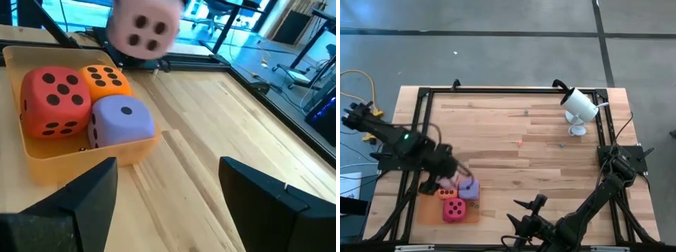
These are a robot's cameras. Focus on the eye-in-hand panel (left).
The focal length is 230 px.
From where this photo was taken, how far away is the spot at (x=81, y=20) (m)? About 2.619 m
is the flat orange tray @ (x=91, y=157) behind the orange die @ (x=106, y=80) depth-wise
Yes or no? No
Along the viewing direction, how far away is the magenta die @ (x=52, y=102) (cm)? About 28.2 cm
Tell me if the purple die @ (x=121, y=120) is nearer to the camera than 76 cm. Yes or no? Yes
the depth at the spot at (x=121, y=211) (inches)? About 11.8 in
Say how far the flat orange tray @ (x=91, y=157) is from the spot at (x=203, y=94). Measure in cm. About 41.1 cm
